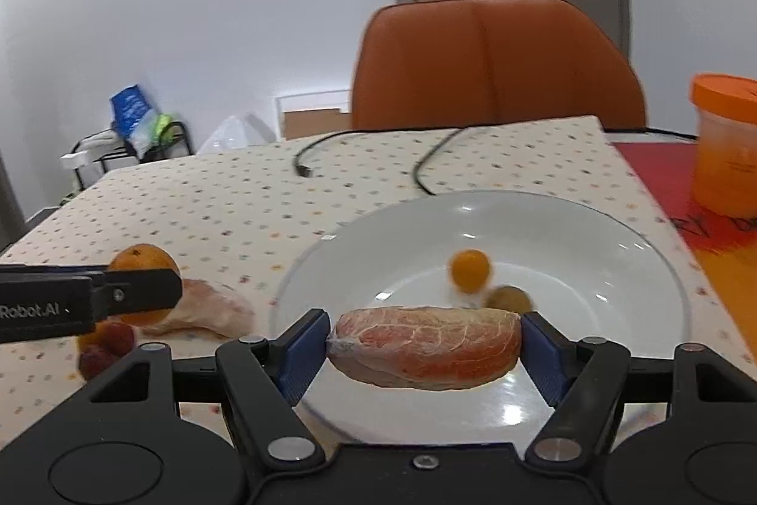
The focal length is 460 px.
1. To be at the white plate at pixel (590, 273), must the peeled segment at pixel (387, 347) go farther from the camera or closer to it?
Farther
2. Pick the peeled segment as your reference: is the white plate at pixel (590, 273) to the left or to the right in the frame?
Right
